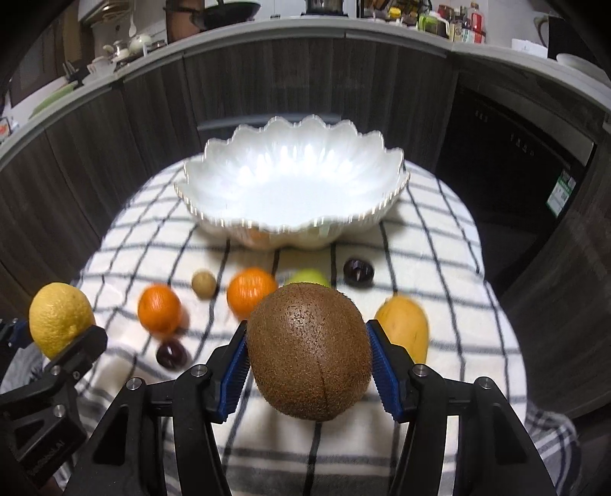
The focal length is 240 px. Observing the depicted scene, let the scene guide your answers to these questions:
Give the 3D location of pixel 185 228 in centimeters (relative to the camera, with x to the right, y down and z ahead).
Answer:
(-16.7, -4.7, 28.3)

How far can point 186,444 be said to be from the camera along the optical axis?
40 millimetres

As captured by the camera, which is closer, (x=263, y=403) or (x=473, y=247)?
(x=263, y=403)

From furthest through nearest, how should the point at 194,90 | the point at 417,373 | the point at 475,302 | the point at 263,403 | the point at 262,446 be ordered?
the point at 194,90, the point at 475,302, the point at 263,403, the point at 262,446, the point at 417,373

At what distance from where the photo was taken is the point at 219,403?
0.198 ft

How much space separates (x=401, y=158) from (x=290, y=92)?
0.661 m

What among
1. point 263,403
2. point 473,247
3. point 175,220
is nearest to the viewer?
point 263,403

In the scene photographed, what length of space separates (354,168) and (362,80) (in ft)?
1.878

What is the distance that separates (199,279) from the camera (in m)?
0.208

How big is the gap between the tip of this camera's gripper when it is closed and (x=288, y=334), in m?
0.046

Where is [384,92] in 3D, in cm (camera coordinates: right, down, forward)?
(26.4, -59.9, 63.4)

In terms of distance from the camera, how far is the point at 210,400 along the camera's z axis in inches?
2.40

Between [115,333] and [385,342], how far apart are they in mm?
257

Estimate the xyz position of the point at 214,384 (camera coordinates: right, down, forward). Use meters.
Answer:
(-0.032, 0.041, 0.067)

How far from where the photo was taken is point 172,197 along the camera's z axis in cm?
33.3

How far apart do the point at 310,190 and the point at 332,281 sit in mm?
147

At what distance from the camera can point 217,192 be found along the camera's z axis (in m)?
0.301

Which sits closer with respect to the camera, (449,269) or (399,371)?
(399,371)

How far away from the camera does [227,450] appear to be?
12.8cm

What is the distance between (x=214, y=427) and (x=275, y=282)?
5.26 inches

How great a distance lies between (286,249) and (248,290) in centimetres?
8.4

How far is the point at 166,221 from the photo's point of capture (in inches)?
11.64

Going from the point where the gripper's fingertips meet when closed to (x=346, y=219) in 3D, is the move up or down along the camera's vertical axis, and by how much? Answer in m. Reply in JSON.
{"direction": "up", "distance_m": 0.073}

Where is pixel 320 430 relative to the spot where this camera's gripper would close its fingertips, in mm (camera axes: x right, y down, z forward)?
(8, 87, 14)

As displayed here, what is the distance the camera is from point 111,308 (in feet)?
0.644

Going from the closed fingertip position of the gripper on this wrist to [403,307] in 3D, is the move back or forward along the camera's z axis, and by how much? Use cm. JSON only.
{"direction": "forward", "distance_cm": 4.3}

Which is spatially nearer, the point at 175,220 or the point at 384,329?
the point at 384,329
